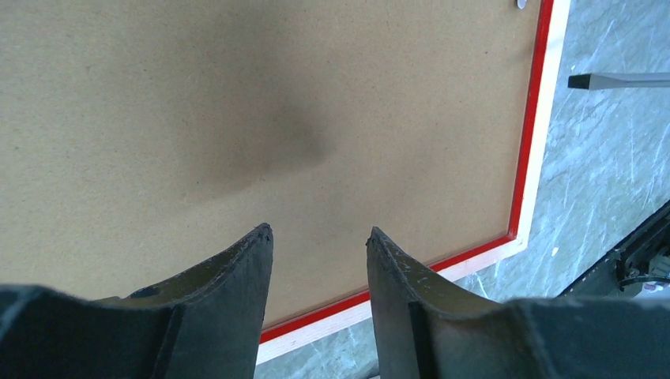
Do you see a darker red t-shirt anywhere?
no
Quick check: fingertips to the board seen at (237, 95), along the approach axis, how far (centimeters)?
approximately 5.0cm
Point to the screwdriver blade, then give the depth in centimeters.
(623, 79), 16.6cm
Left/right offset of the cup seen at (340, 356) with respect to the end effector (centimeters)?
The camera can't see the cup from here.
